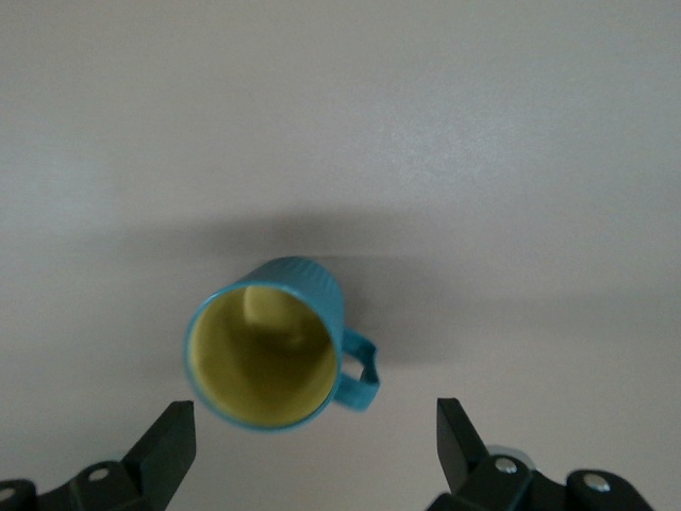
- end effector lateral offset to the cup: 43 mm left
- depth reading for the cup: 306 mm
